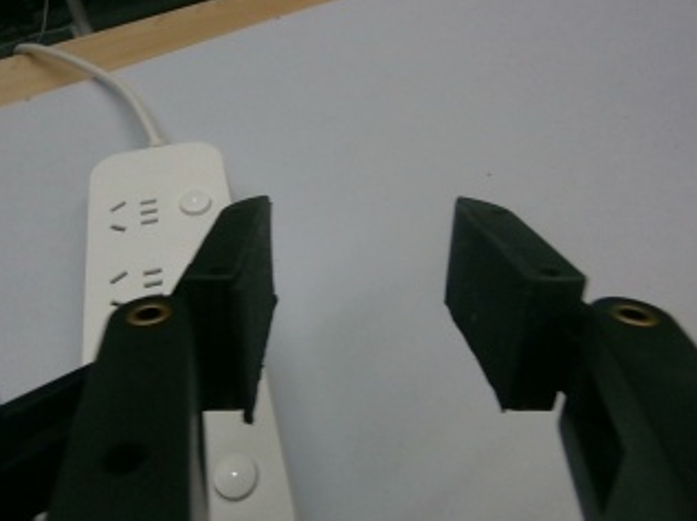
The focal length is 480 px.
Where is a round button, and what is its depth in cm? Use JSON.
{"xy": [236, 471], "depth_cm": 15.6}
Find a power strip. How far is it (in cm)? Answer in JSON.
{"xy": [157, 194], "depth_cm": 23.2}
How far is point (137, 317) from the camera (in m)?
0.075
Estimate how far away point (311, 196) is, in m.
0.280
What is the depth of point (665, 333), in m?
0.070
